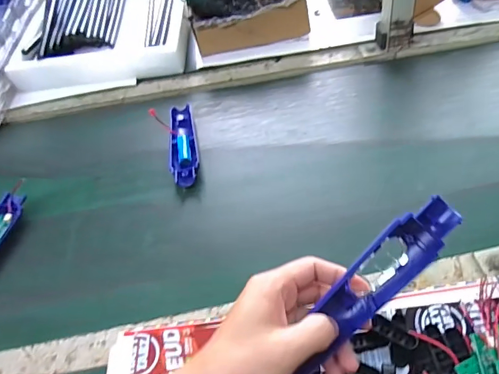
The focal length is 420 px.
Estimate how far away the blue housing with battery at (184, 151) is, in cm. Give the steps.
Endpoints: (186, 104), (186, 188)
Actual span ≈ 12.1 cm
Apparent span = 188 − 104 = 84 px
Distance from the camera = focal length × actual span ÷ apparent span = 420 × 12.1 ÷ 84 = 60.5 cm
